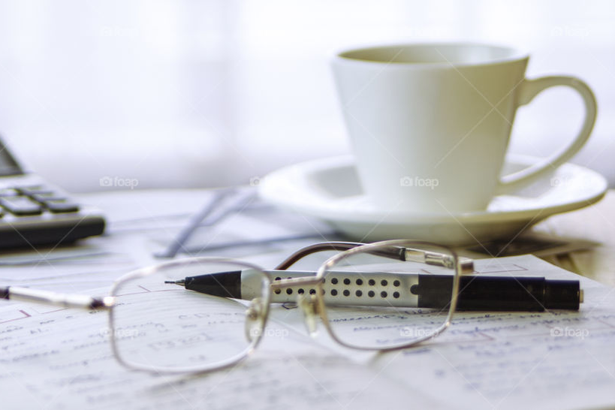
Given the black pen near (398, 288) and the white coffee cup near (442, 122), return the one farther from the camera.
white coffee cup
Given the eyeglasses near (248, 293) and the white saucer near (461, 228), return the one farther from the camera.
white saucer
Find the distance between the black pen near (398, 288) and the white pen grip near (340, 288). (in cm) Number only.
2.0
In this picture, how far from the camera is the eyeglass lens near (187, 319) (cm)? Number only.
37.2
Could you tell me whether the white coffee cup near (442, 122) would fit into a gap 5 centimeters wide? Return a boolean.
False
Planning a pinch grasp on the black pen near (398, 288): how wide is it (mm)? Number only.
10
